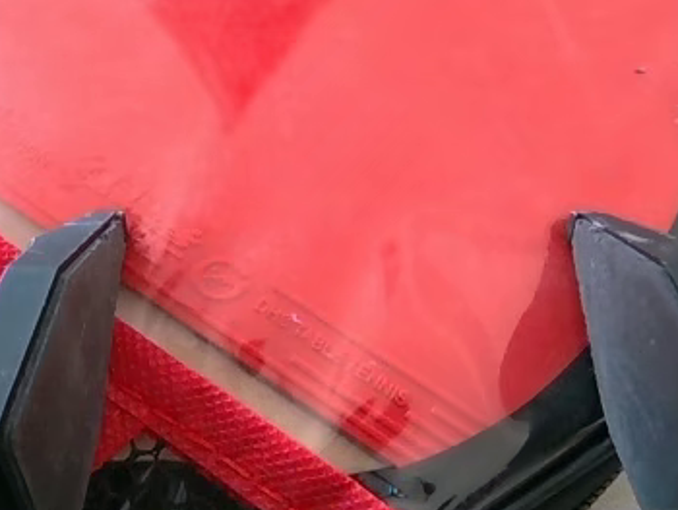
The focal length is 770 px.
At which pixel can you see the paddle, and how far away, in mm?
[316,63], 134 mm

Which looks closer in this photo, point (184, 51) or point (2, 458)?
point (2, 458)

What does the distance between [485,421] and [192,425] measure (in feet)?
0.153

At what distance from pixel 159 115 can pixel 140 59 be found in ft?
0.039

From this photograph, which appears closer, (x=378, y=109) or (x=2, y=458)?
(x=2, y=458)

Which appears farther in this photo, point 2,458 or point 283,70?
point 283,70

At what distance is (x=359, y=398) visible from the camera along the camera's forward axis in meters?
0.126

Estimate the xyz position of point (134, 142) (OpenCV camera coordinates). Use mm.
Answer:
(-35, -19, 129)

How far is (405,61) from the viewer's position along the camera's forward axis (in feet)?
0.443

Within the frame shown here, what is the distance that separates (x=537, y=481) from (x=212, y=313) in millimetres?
58

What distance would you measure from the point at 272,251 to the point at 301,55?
0.118 ft

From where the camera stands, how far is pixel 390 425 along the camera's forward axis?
0.412 ft

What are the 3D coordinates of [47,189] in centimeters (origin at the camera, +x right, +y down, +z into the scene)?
(-5.0, -1.1, 12.7)

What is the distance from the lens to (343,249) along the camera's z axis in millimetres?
128

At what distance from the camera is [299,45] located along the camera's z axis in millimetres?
135

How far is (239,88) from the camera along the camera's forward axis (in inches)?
5.19

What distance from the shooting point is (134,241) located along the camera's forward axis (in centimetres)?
12.7

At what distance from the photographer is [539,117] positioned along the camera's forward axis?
13.4cm
